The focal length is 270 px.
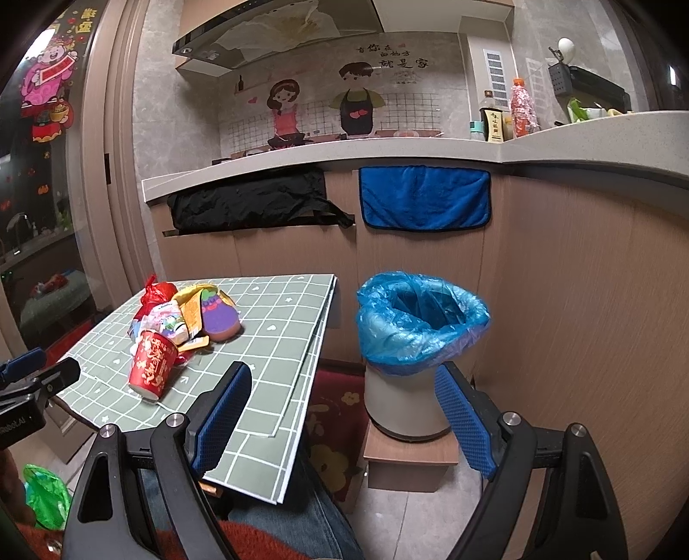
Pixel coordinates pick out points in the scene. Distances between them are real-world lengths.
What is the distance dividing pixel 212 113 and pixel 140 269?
3.259 feet

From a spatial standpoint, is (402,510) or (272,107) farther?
(272,107)

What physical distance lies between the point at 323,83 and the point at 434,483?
1.640 metres

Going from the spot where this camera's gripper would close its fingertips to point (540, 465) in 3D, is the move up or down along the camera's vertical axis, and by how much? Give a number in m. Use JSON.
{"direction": "down", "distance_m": 0.019}

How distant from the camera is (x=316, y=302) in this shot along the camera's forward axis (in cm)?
52.3

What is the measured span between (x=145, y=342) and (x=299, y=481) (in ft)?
0.925

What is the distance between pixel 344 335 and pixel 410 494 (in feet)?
1.877

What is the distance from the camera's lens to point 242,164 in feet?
2.340

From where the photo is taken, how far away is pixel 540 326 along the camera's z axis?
0.372 metres

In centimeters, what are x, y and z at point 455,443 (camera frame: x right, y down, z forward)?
(25.0, 33.8, 48.4)

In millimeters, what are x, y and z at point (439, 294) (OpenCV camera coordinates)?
(211, 4, 556)

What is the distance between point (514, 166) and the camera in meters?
0.481

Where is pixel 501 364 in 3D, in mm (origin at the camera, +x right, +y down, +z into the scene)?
(399, 181, 564)

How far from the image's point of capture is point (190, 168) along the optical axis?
1.128 metres

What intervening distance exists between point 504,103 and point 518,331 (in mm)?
864

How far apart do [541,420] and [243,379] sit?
45.1cm

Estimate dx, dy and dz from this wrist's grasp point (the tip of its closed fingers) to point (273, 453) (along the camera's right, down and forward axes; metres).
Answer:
(-0.075, 0.134, 0.106)

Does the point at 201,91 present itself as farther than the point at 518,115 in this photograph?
Yes

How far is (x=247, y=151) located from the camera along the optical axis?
1278 millimetres

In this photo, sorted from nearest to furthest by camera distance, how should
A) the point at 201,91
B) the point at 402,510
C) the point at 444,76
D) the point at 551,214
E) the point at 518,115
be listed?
1. the point at 551,214
2. the point at 402,510
3. the point at 518,115
4. the point at 444,76
5. the point at 201,91

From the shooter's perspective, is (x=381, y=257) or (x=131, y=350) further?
(x=381, y=257)

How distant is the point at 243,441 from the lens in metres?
0.244

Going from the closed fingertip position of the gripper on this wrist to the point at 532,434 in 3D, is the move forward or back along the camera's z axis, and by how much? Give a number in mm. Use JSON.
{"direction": "back", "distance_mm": 73}

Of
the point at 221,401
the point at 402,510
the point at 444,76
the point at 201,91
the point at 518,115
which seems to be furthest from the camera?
the point at 201,91

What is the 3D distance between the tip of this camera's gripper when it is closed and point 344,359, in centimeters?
87.0

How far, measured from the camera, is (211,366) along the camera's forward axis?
1.176 feet

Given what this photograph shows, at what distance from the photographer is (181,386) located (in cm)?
31.5
